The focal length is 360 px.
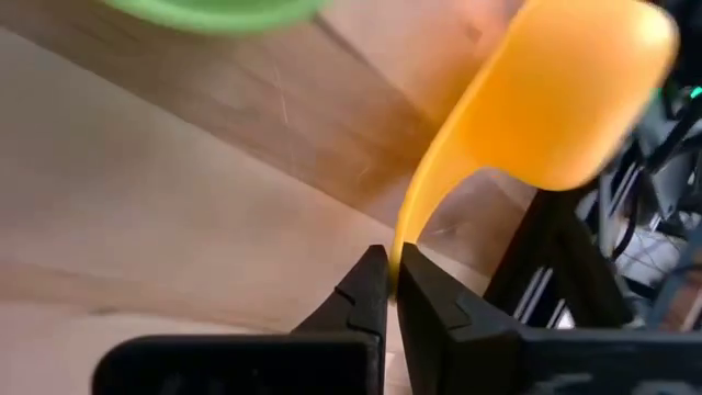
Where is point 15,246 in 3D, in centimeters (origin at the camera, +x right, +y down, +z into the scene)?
(-7.2, 1.0, 7.5)

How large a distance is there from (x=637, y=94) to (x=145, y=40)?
134mm

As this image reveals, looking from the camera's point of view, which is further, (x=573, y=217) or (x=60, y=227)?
(x=573, y=217)

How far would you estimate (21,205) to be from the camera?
73mm

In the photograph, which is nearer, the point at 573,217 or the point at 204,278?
the point at 204,278

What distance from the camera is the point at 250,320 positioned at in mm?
115

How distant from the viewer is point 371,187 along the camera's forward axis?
12.8 cm

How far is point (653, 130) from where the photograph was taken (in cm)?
21.0

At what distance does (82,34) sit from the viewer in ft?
0.232

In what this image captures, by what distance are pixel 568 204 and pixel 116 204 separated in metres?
0.200

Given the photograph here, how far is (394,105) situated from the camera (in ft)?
0.405

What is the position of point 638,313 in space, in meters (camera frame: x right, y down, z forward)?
(0.128, 0.052, 0.161)

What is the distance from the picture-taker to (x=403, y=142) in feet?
0.429

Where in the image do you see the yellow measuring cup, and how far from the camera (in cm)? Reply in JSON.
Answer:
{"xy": [565, 89], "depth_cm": 10.6}

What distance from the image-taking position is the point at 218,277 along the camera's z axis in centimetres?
10.4

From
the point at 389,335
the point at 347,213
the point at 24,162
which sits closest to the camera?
the point at 24,162

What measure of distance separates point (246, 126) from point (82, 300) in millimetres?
58

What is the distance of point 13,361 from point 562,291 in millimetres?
211
